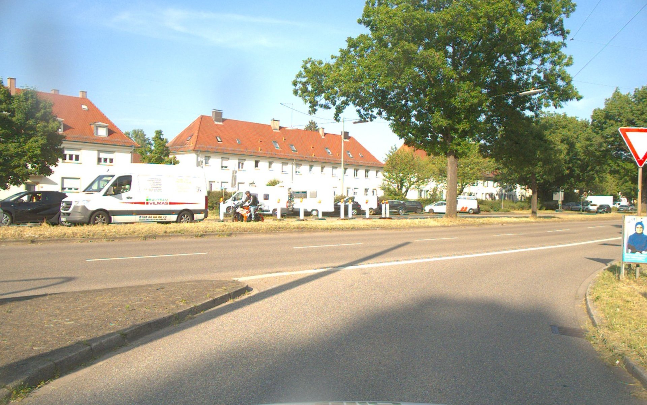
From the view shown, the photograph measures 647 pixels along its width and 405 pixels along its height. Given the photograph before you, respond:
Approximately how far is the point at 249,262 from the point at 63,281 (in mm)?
4233

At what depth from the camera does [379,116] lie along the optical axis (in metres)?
32.0

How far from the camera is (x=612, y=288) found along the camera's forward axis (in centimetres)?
1005

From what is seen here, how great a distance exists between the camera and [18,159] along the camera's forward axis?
38270 millimetres

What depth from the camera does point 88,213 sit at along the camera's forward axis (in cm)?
2050

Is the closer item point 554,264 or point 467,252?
point 554,264

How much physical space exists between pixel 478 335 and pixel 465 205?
68150mm

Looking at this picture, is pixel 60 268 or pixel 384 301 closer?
pixel 384 301

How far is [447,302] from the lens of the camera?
865 centimetres

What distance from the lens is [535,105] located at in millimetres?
33821

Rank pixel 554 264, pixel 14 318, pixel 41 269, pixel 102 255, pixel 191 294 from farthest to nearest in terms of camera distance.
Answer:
pixel 554 264 > pixel 102 255 > pixel 41 269 > pixel 191 294 > pixel 14 318

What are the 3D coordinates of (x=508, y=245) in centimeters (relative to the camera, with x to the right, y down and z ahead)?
(645, 159, 1952)

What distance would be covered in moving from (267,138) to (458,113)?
48.5 metres

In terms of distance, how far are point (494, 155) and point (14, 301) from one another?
36.3 m

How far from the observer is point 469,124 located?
29.6 m

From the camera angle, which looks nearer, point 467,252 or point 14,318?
point 14,318

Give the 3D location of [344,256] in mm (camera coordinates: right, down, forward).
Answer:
(426, 1445, 14493)

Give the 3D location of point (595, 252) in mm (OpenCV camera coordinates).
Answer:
(8955, 1697, 18258)

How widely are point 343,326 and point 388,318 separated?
902 millimetres

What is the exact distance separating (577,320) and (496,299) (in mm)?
1460

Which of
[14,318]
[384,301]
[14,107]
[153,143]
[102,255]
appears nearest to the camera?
[14,318]

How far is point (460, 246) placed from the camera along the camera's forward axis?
60.8 feet

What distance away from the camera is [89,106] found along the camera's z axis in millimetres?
59965
